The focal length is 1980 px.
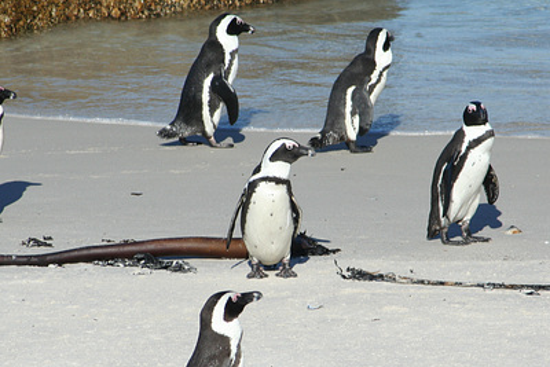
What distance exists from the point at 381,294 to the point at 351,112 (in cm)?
709

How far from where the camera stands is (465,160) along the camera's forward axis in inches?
385

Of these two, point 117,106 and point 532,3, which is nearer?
point 117,106

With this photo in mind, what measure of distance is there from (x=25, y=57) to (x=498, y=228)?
502 inches

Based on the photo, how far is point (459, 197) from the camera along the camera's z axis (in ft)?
32.1

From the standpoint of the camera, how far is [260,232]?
8458 mm

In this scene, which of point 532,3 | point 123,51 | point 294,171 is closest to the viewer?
point 294,171

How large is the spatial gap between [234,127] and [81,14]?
33.8 ft

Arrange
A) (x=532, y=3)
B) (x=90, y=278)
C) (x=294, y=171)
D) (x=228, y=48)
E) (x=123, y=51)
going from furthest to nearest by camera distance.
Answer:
(x=532, y=3), (x=123, y=51), (x=228, y=48), (x=294, y=171), (x=90, y=278)

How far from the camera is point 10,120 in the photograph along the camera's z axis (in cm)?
1623

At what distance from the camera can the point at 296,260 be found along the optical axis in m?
9.03

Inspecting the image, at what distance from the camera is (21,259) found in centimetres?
841

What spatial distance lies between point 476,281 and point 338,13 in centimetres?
2077

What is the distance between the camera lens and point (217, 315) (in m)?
5.30

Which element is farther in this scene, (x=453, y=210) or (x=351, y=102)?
(x=351, y=102)

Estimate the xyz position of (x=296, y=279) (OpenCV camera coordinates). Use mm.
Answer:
(89, 403, 8275)

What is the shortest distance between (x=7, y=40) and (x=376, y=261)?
1647cm

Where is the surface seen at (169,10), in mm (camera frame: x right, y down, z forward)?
(-1469, -2419, 27679)

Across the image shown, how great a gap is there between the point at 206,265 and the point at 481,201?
3017 mm

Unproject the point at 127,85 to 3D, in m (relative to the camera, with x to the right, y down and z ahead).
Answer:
(-1.44, -0.95, 19.34)

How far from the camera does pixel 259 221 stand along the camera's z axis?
8537mm

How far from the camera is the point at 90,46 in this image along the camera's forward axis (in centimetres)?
2343

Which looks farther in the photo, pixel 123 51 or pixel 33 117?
pixel 123 51
